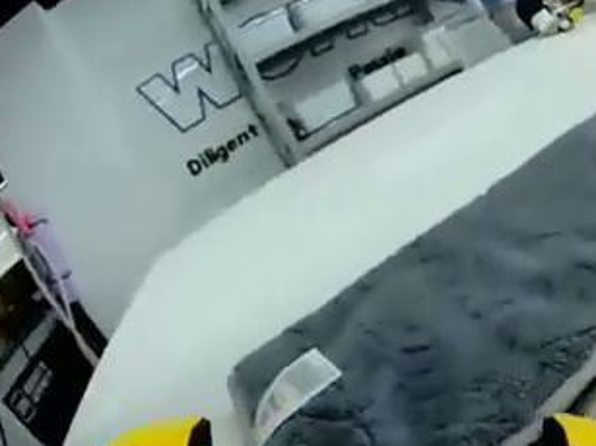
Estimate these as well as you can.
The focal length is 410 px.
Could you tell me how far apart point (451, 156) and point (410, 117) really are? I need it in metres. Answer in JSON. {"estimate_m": 0.429}
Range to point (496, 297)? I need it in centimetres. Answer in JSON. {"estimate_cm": 17.2}
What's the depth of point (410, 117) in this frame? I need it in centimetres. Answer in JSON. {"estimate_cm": 83.3}
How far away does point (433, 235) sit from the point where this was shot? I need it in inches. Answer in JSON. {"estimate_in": 10.4}
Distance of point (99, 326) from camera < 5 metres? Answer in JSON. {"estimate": true}
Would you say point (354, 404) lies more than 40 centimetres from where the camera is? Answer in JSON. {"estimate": false}
